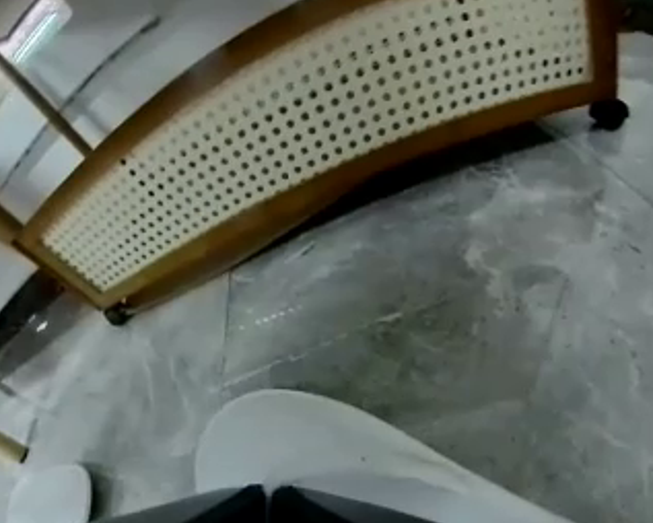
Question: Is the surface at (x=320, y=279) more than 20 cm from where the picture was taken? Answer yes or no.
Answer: yes

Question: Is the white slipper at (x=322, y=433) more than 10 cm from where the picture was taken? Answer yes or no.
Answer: yes

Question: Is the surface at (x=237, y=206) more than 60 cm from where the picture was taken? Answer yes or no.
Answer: no

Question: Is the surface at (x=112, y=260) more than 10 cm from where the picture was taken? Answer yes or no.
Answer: yes

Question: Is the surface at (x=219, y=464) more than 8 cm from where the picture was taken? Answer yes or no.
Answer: yes

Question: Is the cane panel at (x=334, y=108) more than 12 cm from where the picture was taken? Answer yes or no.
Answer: yes

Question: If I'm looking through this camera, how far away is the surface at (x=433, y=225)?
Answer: 28.6 cm

